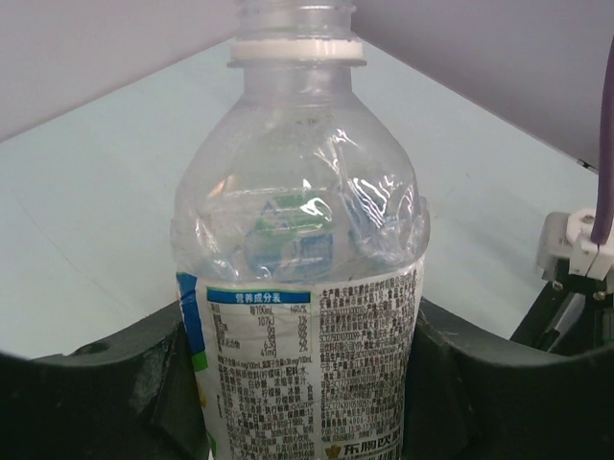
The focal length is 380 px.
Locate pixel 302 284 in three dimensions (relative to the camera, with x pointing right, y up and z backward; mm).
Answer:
(-2, -11, -80)

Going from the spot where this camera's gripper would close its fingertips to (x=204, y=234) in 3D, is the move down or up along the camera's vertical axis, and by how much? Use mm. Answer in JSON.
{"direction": "up", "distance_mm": 17}

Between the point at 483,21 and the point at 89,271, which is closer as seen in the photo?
the point at 89,271

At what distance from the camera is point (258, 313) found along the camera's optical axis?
8.0cm

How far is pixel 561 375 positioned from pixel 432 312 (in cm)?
5.7

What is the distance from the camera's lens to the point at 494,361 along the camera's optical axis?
61mm

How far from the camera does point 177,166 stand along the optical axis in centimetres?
55.4

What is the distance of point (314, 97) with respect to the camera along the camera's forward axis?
0.296ft

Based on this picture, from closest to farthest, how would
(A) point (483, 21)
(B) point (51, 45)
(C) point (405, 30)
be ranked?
(B) point (51, 45) → (A) point (483, 21) → (C) point (405, 30)

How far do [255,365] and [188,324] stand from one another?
0.019m

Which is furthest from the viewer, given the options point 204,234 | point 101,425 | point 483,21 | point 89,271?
point 483,21

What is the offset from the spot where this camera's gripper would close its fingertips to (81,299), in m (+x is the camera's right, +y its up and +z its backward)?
(-0.267, -0.061, -0.287)

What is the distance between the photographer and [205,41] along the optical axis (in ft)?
2.323

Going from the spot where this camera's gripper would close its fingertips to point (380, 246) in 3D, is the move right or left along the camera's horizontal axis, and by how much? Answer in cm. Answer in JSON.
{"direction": "right", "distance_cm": 1.8}

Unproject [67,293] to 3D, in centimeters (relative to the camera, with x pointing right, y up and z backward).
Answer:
(-28.7, -7.2, -43.9)

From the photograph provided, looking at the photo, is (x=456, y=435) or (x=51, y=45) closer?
(x=456, y=435)

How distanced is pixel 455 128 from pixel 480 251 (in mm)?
242

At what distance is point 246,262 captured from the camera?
0.267 feet

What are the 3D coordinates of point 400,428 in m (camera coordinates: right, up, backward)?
(0.024, -0.052, -0.099)

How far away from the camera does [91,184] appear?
52.6 centimetres

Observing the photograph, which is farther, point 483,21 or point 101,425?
point 483,21

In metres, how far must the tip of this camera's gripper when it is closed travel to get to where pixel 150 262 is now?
0.375

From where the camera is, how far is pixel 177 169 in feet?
1.809

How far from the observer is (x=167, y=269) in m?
0.462

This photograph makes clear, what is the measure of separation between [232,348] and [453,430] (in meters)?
0.048

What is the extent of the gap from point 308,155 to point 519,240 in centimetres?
52.7

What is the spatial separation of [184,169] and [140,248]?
141 millimetres
